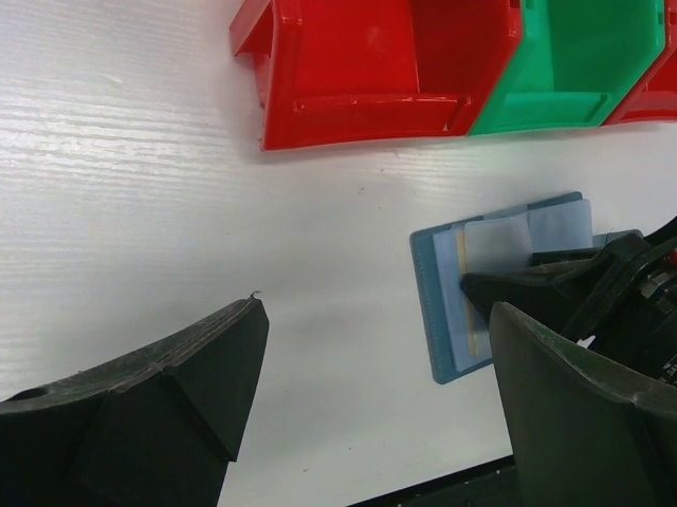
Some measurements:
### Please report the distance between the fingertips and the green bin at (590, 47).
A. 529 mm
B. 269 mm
B. 269 mm

